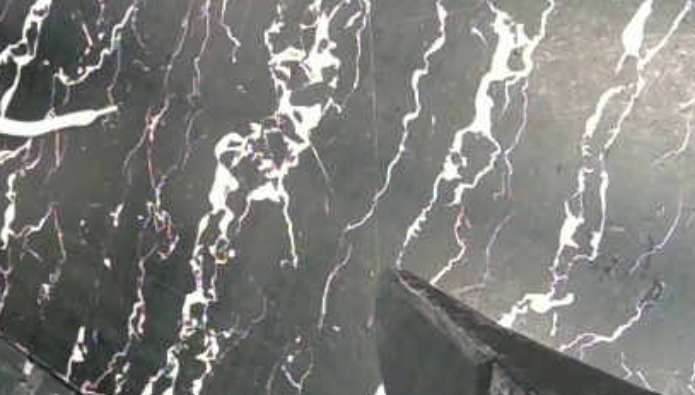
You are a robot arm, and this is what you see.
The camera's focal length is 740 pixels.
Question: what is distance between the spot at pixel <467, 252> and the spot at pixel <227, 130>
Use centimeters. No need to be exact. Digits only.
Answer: 16

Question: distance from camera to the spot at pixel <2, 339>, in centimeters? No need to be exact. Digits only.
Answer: 53

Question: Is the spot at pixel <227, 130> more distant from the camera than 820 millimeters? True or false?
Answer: False.

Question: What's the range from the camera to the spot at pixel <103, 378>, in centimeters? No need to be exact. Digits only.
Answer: 50

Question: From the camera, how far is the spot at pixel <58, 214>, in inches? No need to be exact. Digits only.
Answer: 20

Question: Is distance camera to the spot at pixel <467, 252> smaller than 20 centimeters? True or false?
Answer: False.

